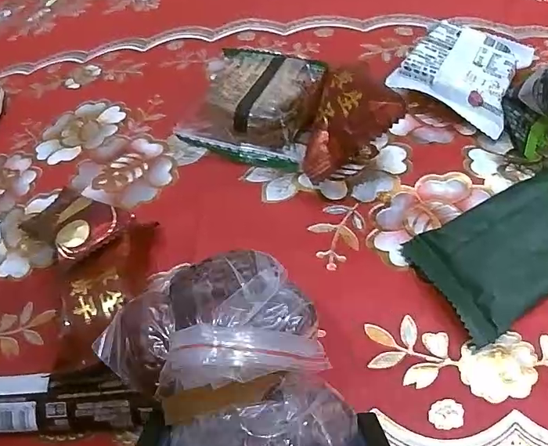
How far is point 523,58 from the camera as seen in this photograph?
0.233 m

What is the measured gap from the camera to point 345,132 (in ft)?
0.627

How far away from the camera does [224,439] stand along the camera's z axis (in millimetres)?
91

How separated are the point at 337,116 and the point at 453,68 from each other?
3.33 inches

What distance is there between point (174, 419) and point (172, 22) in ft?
1.034

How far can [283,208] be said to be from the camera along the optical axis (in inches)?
8.34

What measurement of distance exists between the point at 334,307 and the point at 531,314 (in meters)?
0.078

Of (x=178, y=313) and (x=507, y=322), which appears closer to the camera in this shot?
(x=178, y=313)

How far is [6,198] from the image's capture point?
25.0 cm

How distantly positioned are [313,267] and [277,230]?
2.4 centimetres

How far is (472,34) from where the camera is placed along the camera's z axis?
9.48 inches

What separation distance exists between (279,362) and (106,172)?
7.00 inches

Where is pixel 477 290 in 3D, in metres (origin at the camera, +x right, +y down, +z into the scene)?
(0.076, 0.023, 0.168)

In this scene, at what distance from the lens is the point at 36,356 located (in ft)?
0.608

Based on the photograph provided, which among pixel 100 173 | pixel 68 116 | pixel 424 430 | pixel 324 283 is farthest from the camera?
pixel 68 116

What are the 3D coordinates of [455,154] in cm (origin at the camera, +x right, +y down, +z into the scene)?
(8.6, -3.5, 21.9)

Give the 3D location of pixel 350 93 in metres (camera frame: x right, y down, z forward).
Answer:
(0.031, -0.054, 0.193)

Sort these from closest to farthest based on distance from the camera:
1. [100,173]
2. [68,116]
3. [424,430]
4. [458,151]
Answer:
[424,430] → [458,151] → [100,173] → [68,116]

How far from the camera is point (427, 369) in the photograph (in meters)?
0.160

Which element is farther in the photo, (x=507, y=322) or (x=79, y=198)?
(x=79, y=198)

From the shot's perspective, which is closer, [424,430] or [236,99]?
[424,430]

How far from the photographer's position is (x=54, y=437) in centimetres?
16.2

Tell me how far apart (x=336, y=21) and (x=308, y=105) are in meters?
0.122
